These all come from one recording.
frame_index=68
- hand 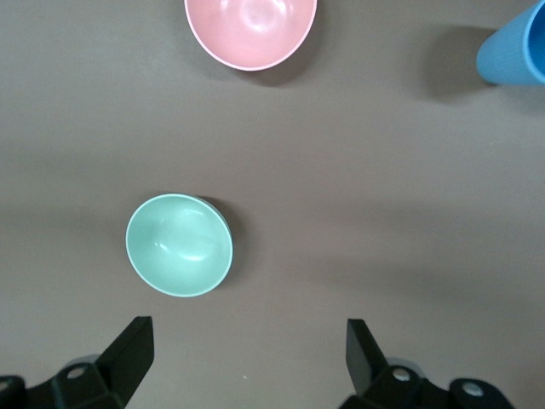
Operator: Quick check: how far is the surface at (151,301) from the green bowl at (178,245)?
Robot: It comes to 10.7 cm.
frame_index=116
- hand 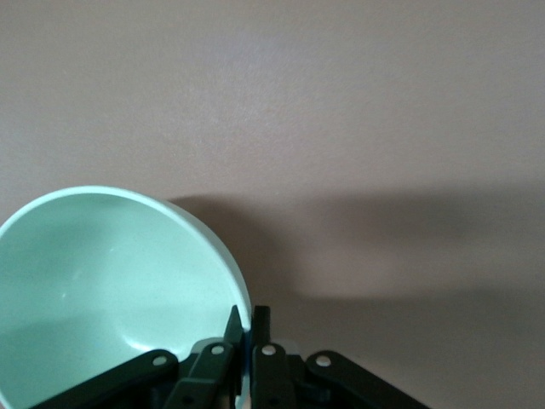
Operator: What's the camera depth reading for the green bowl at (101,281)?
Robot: The camera is 19.2 cm from the green bowl at (101,281).
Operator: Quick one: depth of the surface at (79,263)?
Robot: Maybe 18.4 cm.
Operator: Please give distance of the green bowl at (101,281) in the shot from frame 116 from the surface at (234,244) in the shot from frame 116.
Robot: Straight line: 8.1 cm.
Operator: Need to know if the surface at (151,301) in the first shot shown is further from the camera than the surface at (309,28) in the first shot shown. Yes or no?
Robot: yes
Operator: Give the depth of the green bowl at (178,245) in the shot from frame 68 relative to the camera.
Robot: 45.7 cm or so.
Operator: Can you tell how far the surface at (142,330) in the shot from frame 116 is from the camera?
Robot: The camera is 19.8 cm from the surface at (142,330) in the shot from frame 116.
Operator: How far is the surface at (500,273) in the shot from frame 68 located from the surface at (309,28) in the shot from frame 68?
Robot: About 39.3 cm.
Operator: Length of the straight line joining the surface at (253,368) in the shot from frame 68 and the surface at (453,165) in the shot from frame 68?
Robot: It's about 40.4 cm.
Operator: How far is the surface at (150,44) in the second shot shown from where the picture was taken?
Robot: That's 19.2 cm.
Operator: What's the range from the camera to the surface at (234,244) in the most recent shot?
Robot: 19.7 cm or so.
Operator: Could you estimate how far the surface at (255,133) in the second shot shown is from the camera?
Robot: Approximately 18.6 cm.
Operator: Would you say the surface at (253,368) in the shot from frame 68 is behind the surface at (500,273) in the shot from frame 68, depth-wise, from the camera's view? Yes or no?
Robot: yes
